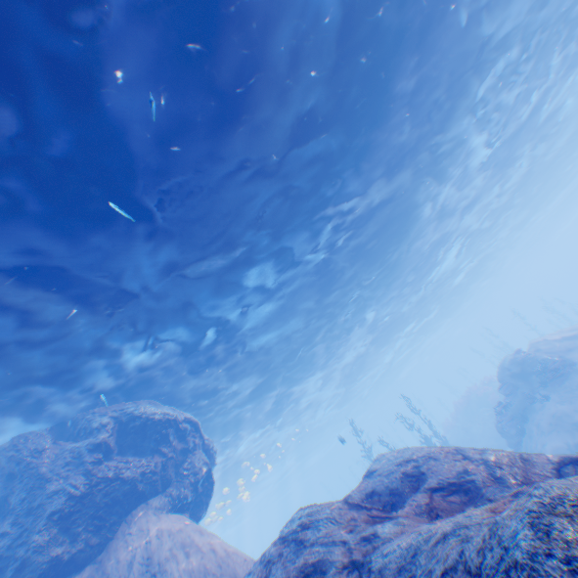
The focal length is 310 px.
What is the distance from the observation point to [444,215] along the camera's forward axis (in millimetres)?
20502

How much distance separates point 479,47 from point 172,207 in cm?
1276

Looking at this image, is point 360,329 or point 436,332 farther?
point 436,332

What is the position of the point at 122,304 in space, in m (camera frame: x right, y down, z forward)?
(-5.07, 0.47, 9.44)

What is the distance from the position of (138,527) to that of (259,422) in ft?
55.8

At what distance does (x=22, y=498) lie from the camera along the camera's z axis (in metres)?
9.10

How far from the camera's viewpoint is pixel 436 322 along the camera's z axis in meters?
45.6

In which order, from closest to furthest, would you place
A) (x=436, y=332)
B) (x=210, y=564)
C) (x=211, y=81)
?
(x=211, y=81) → (x=210, y=564) → (x=436, y=332)

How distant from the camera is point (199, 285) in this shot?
10889 mm

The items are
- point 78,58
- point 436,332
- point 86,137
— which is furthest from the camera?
point 436,332

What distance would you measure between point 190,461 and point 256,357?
6449mm

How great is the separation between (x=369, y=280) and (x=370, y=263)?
6.12ft

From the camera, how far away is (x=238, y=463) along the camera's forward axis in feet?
98.9

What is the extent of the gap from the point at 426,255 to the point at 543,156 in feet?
41.8

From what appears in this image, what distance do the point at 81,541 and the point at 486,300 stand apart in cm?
7287

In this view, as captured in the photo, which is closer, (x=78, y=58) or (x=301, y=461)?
(x=78, y=58)

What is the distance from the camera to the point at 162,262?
366 inches

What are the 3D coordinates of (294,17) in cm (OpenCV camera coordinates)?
(13, -623, 698)

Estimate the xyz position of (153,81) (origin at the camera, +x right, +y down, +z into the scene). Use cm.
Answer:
(-276, -421, 617)

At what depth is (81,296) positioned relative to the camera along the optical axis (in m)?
8.42

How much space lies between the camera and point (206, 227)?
943 centimetres

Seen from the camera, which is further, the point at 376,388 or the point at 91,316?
the point at 376,388

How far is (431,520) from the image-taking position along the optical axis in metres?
4.99
